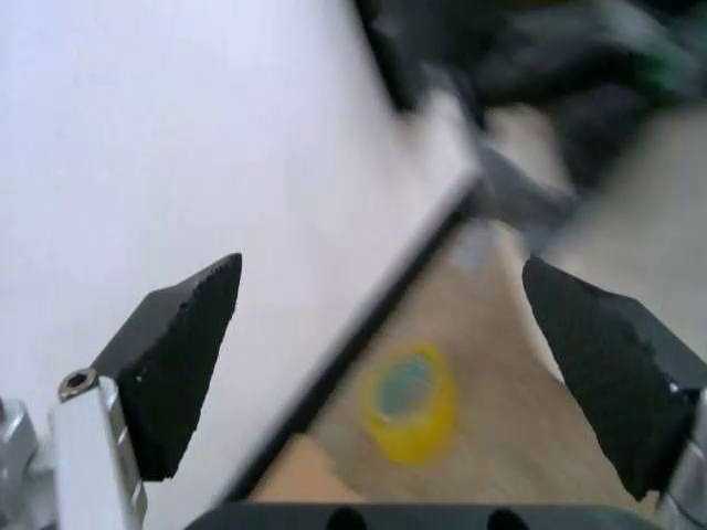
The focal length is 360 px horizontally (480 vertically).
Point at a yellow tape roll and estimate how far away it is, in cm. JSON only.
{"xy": [409, 396], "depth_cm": 45.2}
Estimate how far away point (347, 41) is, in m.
0.534
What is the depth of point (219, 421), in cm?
47.5
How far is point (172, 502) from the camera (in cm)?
45.1
